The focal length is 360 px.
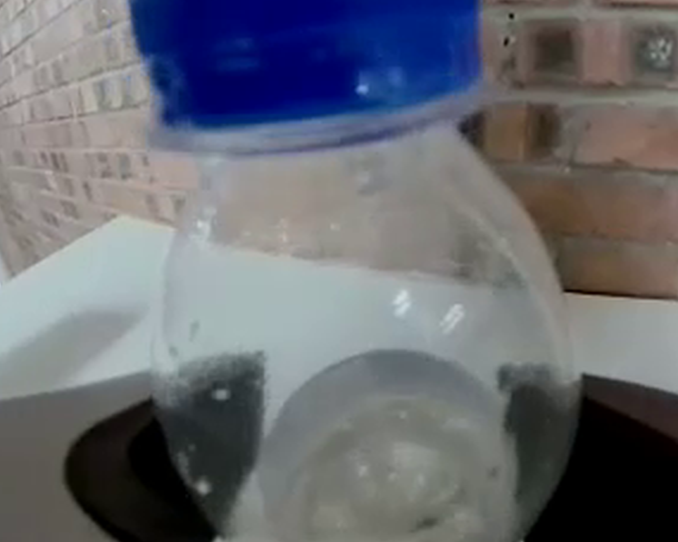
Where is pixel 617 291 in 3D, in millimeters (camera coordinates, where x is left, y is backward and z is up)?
(-247, -275, -30)

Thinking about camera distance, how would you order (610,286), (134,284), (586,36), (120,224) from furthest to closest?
1. (120,224)
2. (134,284)
3. (610,286)
4. (586,36)

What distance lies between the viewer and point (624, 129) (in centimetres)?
19.9

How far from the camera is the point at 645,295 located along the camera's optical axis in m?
0.26

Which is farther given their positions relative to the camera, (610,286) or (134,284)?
(134,284)

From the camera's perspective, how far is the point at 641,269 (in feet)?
0.83

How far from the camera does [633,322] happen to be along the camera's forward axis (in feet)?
0.82

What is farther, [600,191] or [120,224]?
[120,224]

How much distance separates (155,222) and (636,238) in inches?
25.36

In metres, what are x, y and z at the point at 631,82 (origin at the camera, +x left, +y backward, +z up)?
(-0.204, -0.177, 0.122)

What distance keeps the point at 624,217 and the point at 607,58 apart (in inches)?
5.06

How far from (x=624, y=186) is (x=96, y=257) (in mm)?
647

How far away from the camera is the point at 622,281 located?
0.27m

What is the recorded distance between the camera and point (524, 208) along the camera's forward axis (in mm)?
272

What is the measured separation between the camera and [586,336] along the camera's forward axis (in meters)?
0.25

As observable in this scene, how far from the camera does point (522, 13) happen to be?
186 millimetres

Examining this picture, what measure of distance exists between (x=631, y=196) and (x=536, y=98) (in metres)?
0.11

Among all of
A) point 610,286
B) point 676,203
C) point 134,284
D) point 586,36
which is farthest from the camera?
point 134,284

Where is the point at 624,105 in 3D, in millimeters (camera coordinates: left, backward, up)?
(-203, -189, 108)

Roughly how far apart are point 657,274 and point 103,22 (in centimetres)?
72.8

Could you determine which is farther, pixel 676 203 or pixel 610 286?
pixel 610 286

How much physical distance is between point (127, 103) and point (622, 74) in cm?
58.9

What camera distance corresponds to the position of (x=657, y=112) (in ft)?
0.59
